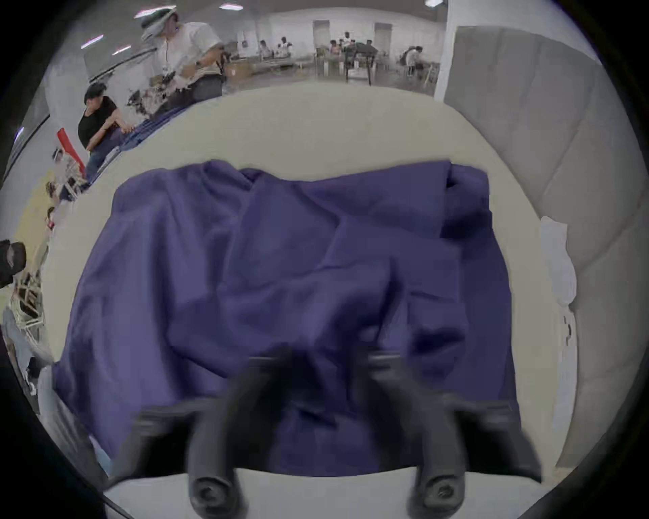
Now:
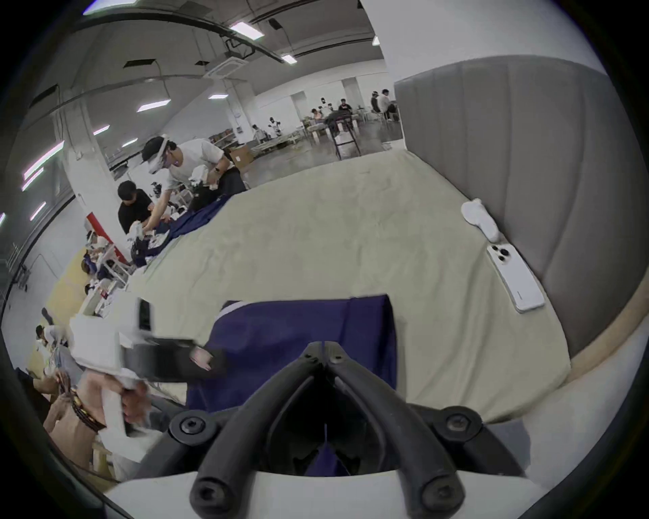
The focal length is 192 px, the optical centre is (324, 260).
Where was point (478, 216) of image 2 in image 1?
[556, 250]
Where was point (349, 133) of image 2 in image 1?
[366, 70]
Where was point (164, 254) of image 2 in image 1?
[103, 175]
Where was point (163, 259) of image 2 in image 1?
[99, 182]
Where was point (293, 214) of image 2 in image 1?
[258, 130]
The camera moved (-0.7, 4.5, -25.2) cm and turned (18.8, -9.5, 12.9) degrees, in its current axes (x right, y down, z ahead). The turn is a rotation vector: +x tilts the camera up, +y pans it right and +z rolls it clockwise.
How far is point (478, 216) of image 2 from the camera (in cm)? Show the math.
In image 1: (556, 250)
Lens distortion: too large to triangulate
Estimated depth ≈ 34.0 cm
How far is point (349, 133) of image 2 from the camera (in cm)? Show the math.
In image 1: (366, 70)
Lens distortion: too large to triangulate
Estimated depth ≈ 262.7 cm
